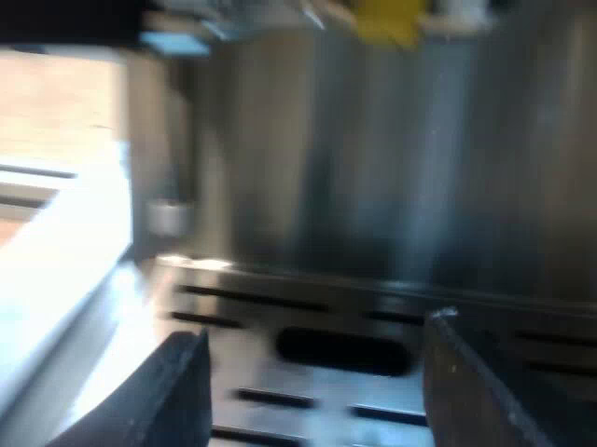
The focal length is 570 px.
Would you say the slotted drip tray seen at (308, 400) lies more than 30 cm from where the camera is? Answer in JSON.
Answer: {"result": false}
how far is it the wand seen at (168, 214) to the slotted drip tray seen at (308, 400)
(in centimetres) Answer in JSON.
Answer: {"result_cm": 9.6}
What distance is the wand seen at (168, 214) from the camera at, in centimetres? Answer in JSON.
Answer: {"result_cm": 23.6}
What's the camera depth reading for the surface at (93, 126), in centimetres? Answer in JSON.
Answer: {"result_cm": 47.0}
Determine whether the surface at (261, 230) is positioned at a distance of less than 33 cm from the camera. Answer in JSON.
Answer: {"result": true}
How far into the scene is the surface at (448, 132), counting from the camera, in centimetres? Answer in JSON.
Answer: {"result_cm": 21.4}
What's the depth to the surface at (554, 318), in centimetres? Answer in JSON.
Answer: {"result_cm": 23.8}
